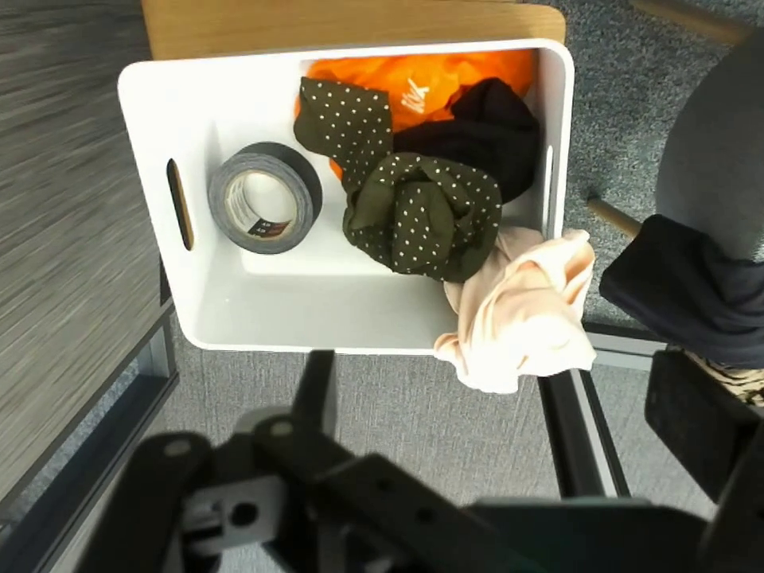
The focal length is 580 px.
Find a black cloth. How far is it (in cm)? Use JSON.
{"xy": [730, 307], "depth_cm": 53.9}
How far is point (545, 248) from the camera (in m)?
0.510
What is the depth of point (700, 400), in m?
0.135
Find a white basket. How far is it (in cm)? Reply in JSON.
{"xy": [313, 297], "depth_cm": 67.0}
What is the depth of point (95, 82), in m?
0.865
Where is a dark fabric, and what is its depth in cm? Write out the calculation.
Location: (489, 140)
Edge pixels: (461, 163), (501, 80)
Size in the image = √((501 − 461)² + (163 − 80)²) = 92 px
Physical size ≈ 8.3 cm
Depth = focal length × physical size / size in the image = 580 × 8.3 / 92 = 52.3 cm
